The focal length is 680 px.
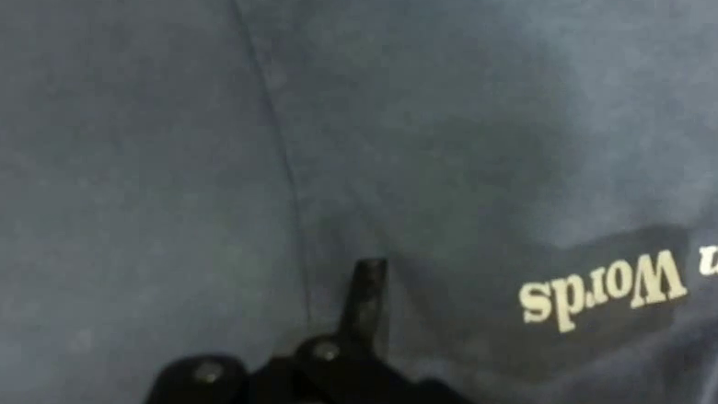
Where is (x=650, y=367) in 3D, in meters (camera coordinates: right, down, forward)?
(0.079, 0.045, 0.175)

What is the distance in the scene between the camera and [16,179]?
0.167 metres

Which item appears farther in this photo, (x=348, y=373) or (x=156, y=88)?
(x=156, y=88)

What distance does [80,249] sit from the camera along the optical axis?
17.1 cm

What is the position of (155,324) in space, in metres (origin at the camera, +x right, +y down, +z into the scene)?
(-0.050, 0.031, 0.176)

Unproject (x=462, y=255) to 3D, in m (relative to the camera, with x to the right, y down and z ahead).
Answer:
(0.026, 0.013, 0.166)

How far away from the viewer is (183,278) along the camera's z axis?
0.566 ft

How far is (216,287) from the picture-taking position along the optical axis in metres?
0.173

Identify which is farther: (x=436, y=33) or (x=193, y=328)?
(x=193, y=328)

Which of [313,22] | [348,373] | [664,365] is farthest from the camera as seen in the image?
[664,365]

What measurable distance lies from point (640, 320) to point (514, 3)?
0.089 m

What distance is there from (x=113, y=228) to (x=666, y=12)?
0.143 metres

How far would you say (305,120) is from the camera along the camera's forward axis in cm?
15.9

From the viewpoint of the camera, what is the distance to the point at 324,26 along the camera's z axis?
153mm

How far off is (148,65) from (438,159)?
0.226ft

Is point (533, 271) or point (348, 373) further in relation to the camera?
point (533, 271)

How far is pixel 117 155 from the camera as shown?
16.4cm

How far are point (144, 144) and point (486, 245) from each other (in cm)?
8.5

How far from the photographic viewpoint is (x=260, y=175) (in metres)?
0.165

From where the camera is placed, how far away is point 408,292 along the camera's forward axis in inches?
6.62

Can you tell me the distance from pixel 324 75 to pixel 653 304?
10.4 centimetres

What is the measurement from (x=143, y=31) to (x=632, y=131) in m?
0.117

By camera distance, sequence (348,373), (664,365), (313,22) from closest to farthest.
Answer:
(348,373), (313,22), (664,365)
